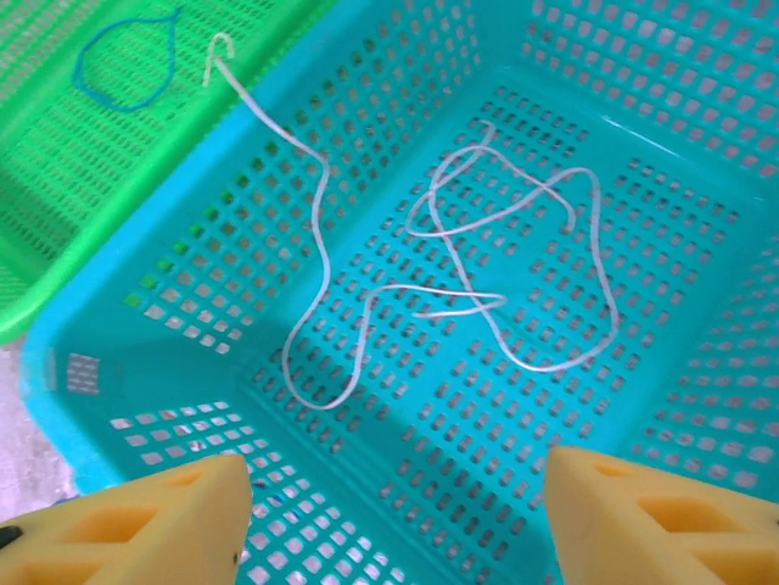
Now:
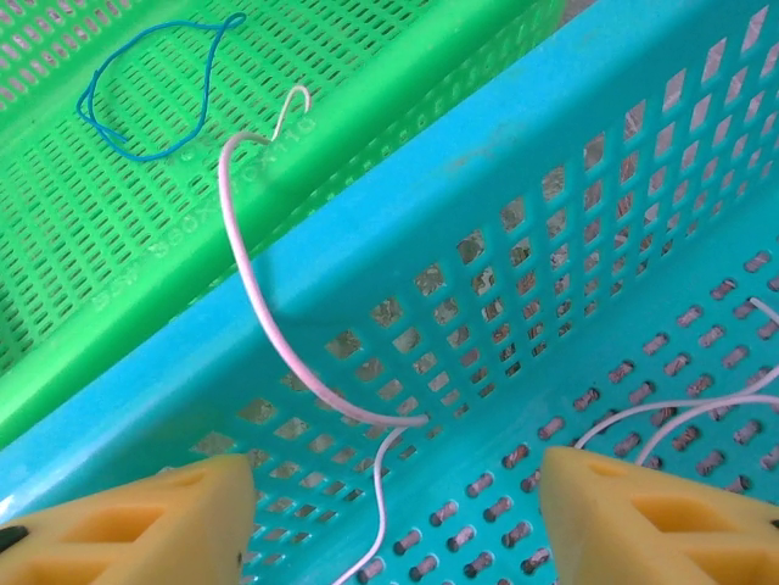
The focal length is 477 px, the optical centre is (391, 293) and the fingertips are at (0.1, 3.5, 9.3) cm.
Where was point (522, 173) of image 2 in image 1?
[349, 44]
